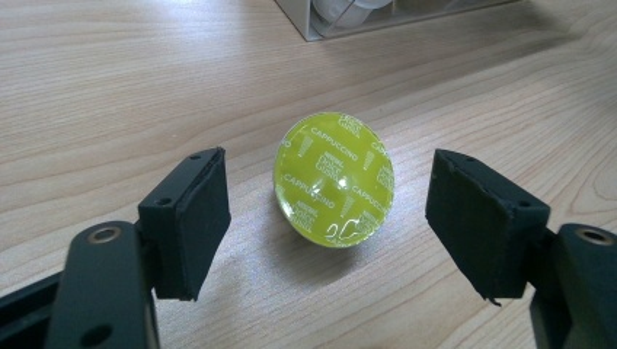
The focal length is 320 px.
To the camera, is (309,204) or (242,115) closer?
(309,204)

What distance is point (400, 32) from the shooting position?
24.5 centimetres

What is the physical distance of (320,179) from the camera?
0.382 feet

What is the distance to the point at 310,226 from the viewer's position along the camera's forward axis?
114 millimetres

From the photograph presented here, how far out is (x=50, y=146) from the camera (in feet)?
0.486

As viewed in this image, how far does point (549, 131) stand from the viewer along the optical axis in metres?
0.213

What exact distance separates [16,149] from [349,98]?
0.173 meters

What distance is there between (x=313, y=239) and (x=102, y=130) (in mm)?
122

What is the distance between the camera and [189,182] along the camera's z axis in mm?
80

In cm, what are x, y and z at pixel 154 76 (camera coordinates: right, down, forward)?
(-8.8, -5.7, 18.1)

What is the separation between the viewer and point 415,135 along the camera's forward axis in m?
0.191

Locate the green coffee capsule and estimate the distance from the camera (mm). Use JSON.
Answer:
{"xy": [335, 178], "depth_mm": 118}

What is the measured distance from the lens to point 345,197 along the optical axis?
118 millimetres

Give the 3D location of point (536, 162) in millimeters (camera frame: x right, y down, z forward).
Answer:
(142, -8, 196)

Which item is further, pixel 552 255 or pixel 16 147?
pixel 16 147

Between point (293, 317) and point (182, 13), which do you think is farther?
point (182, 13)

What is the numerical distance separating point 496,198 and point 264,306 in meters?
0.095

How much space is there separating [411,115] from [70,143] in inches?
7.35
